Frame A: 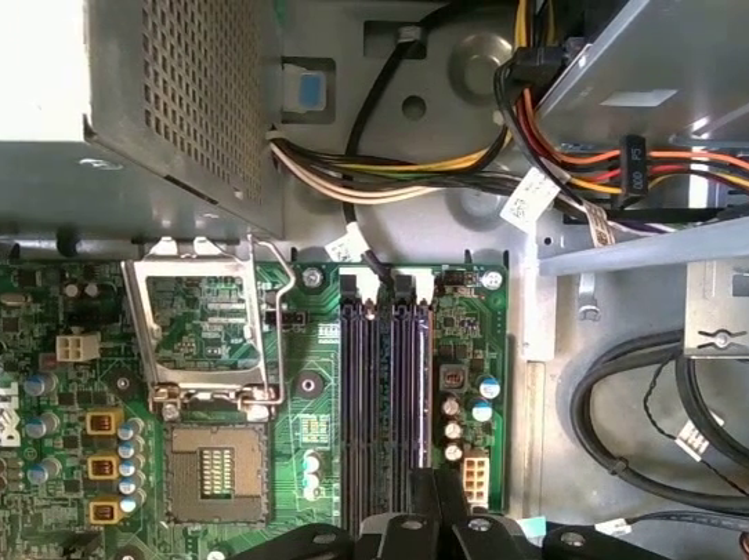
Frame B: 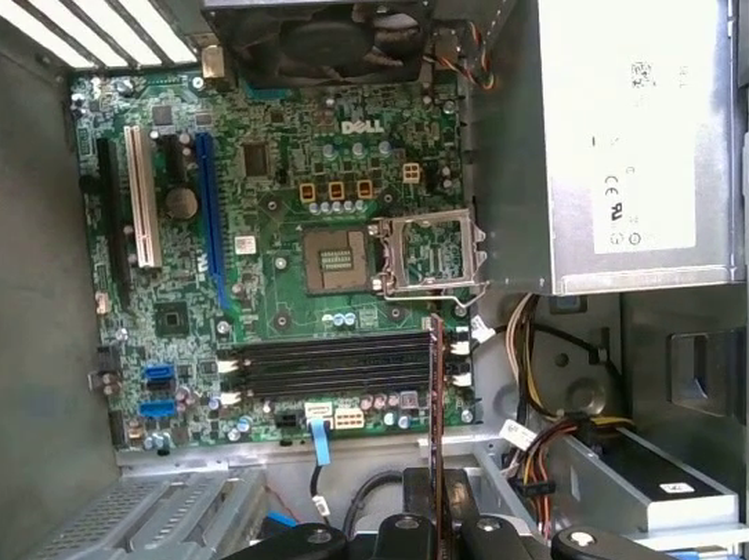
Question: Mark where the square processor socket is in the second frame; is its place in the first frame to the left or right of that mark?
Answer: left

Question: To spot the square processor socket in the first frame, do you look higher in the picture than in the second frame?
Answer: no

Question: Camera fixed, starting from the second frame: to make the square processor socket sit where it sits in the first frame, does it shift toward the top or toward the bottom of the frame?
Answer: toward the bottom

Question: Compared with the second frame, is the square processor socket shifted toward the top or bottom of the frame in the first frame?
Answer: bottom

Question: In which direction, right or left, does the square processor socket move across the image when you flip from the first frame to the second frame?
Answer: right

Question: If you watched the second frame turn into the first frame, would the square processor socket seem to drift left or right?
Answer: left

